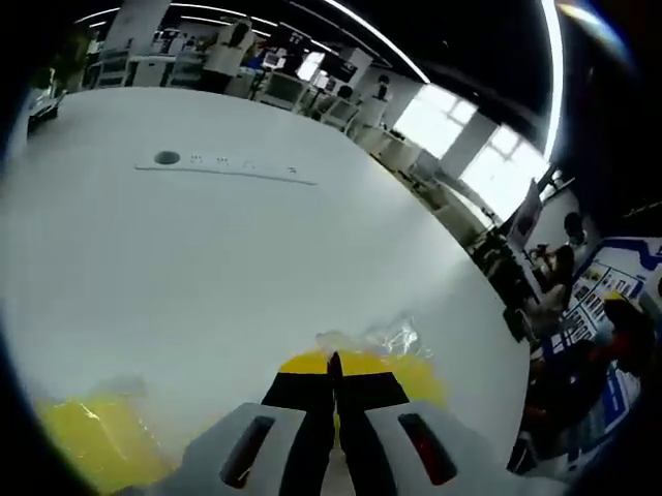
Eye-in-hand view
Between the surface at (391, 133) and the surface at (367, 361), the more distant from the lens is the surface at (391, 133).
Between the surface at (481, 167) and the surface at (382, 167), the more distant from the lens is the surface at (481, 167).
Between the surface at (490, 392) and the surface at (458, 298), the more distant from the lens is the surface at (458, 298).
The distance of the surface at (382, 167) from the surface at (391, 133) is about 4263 millimetres.
